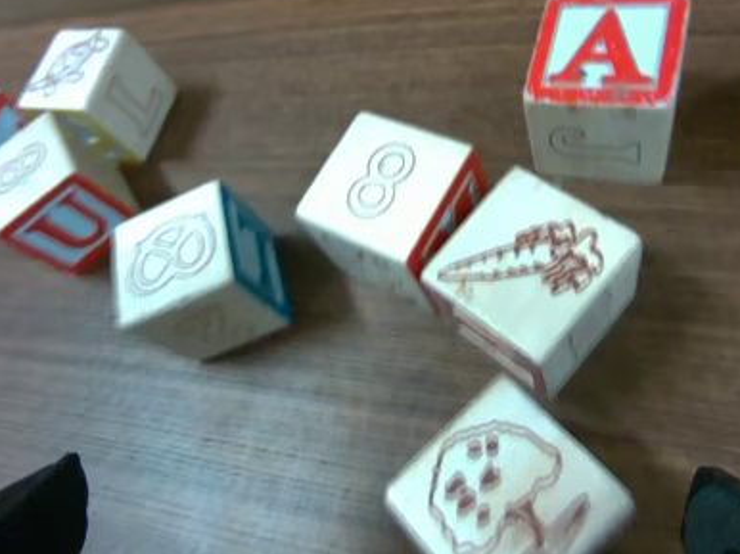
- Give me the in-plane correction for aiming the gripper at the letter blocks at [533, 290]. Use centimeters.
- 2.8cm to the right / 1.9cm up
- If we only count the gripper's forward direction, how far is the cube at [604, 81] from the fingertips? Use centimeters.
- 6.2cm
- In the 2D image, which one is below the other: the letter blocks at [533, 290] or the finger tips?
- the finger tips
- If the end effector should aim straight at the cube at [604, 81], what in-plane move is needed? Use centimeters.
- 4.5cm to the right / 5.3cm up
